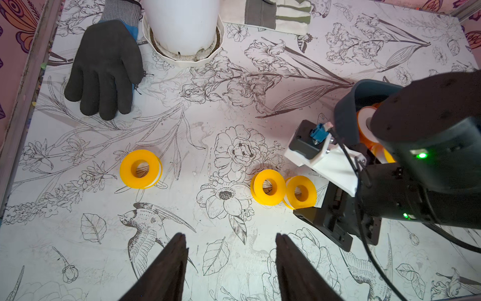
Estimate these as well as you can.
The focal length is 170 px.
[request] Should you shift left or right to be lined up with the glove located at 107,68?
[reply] left
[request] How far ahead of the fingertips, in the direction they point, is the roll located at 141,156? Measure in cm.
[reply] 17.8 centimetres
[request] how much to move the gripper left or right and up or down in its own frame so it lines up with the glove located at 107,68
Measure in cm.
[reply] left by 22.1 centimetres / up by 7.0 centimetres
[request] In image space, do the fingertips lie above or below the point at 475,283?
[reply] above
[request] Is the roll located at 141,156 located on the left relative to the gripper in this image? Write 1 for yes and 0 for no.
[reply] 1
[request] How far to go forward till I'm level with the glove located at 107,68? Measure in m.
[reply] 0.264 metres
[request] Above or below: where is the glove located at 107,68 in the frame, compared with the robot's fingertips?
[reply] above
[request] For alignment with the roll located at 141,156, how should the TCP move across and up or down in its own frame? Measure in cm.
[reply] left by 14.9 centimetres / down by 4.8 centimetres
